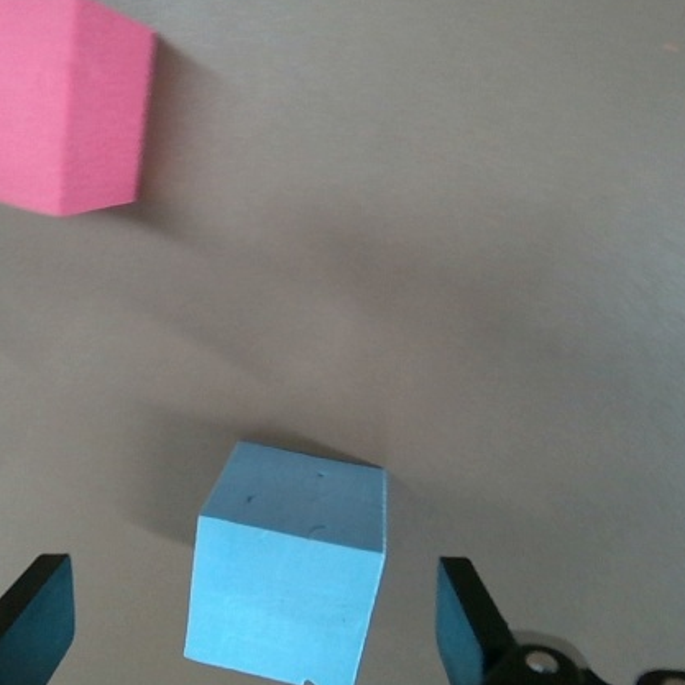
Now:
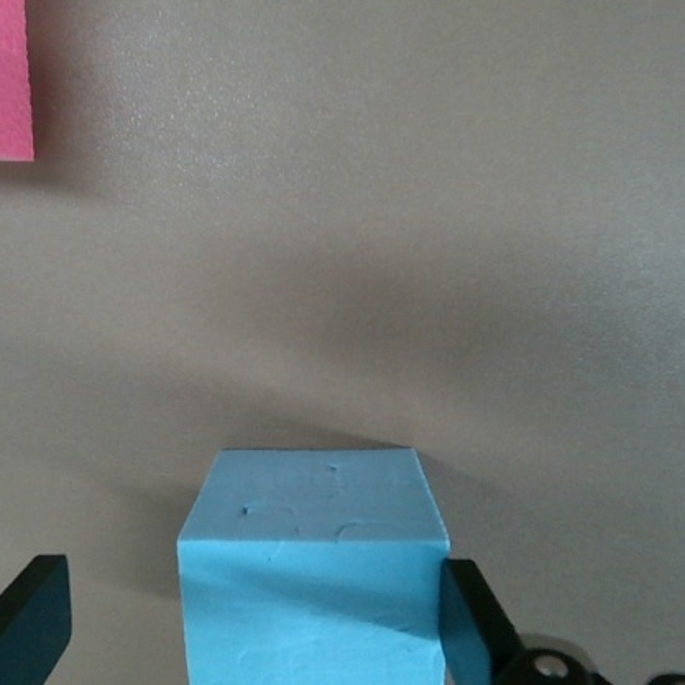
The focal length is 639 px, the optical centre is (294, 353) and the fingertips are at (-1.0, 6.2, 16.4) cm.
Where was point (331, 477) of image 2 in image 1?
[316, 482]
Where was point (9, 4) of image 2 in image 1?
[137, 87]
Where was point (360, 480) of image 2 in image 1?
[337, 490]
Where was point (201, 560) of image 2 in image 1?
[212, 535]
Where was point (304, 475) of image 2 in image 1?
[298, 477]
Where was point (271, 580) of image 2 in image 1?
[259, 558]
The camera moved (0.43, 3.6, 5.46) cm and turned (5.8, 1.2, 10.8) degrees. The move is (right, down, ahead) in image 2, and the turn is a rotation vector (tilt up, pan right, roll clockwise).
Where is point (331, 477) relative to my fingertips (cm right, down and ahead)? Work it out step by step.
In image 1: (316, 482)
Lens distortion: small
With the camera's turn undone = (316, 482) rotated by (-5.8, -1.2, -10.8) degrees = (334, 545)
Shift in y = 545 − 477 = 68 px
Pixels from centre = 545 − 353 = 192 px
Depth = (focal length × move down − pixels from centre × move ahead) / shift = (639 × 3.6 − 192 × 5.46) / 68 = (2300.4 − 1048.32) / 68 = 1252.08 / 68 = 18.4 cm
Right of the camera = (x − centre x) × depth / focal length = (331 − 294) × 18.4 / 639 = 1.1 cm
Down from the camera = (y − centre y) × depth / focal length = (477 − 353) × 18.4 / 639 = 3.6 cm
From the fingertips = (right, down, depth) − fingertips = (1.1, 3.6, 18.4) − (-1.0, 6.2, 16.4) = (2.1, -2.6, 2.0) cm
Between the fingers? no
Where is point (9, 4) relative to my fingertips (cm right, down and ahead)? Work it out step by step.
In image 1: (137, 87)
Lens distortion: small
With the camera's turn undone = (137, 87) rotated by (-5.8, -1.2, -10.8) degrees = (88, 192)
Shift in y = 192 − 4 = 188 px
Pixels from centre = 192 − 353 = -161 px
Depth = (focal length × move down − pixels from centre × move ahead) / shift = (639 × 3.6 − (-161) × 5.46) / 188 = (2300.4 − (-879.06)) / 188 = 3179.46 / 188 = 16.9 cm
Right of the camera ≈ -7.6 cm
Down from the camera ≈ -9.4 cm
From the fingertips = (right, down, depth) − fingertips = (-7.6, -9.4, 16.9) − (-1.0, 6.2, 16.4) = (-6.6, -15.6, 0.5) cm
Between the fingers? no
